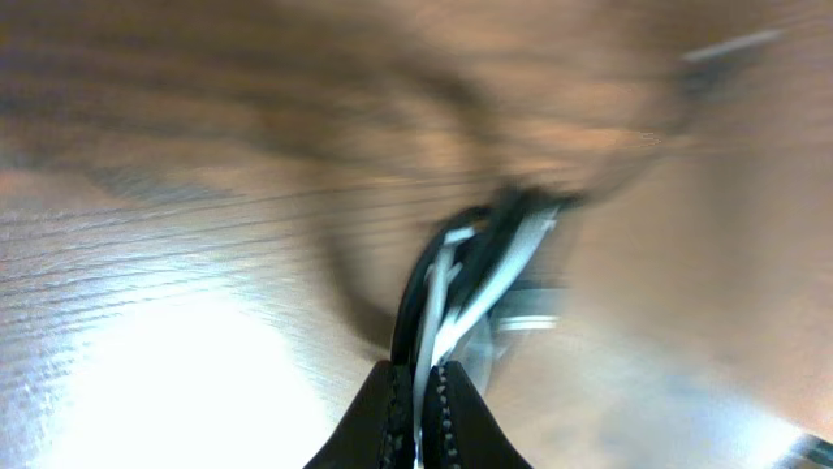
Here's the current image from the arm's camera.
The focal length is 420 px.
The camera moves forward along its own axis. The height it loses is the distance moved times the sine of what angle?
56°
